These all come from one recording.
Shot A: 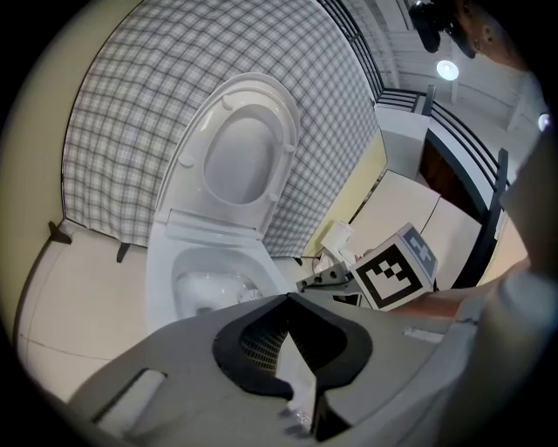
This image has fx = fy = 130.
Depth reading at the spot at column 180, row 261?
Maybe 264 millimetres.

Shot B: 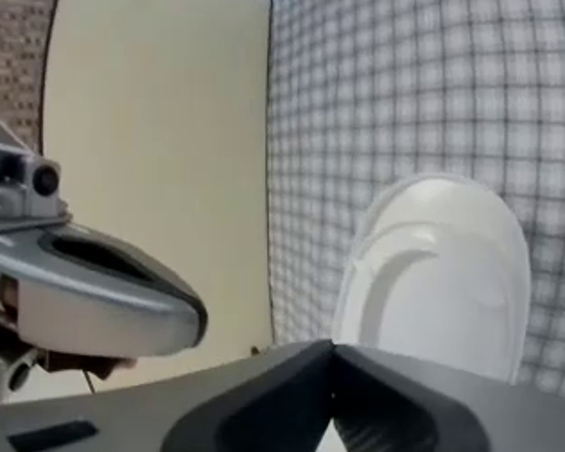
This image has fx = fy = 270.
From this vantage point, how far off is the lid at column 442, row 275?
I'd estimate 445 millimetres.

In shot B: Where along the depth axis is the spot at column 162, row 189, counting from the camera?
It's about 936 millimetres away.

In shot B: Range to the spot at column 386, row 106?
I'd estimate 680 millimetres.

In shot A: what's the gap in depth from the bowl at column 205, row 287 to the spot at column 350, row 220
1443 millimetres farther.

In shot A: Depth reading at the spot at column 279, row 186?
Around 476 millimetres.

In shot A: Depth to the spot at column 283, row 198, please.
It's roughly 878 millimetres from the lens.

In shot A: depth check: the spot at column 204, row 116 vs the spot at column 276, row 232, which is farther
That's the spot at column 276, row 232.

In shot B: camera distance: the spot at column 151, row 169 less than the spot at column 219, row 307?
Yes.

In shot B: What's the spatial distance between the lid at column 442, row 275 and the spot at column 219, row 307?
Approximately 964 millimetres.

